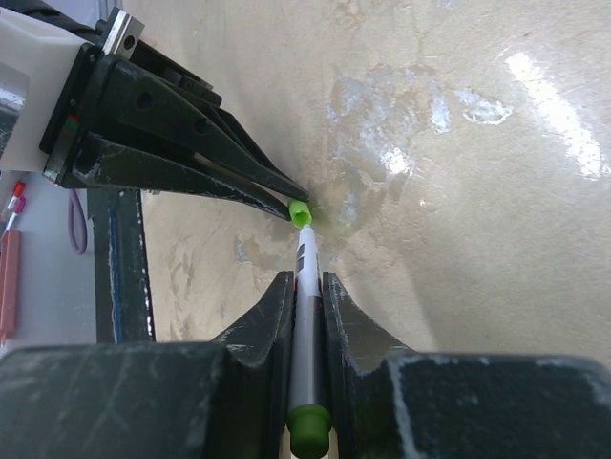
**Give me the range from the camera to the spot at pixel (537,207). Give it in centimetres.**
16cm

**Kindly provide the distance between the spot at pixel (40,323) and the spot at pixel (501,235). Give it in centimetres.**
65cm

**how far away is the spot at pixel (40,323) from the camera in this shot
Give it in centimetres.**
56cm

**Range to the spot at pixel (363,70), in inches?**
9in

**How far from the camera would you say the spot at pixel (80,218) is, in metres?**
0.51m

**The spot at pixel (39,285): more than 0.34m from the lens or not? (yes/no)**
yes

